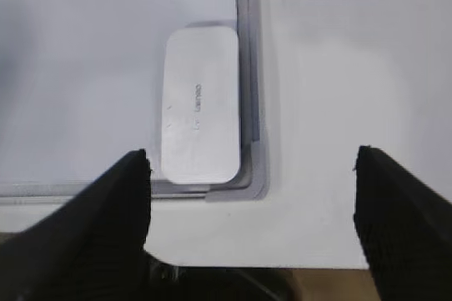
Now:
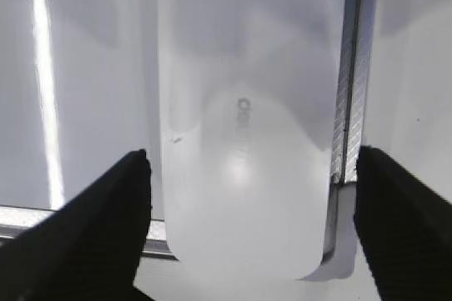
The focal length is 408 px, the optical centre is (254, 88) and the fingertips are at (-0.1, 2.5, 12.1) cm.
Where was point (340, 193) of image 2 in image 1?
[252, 144]
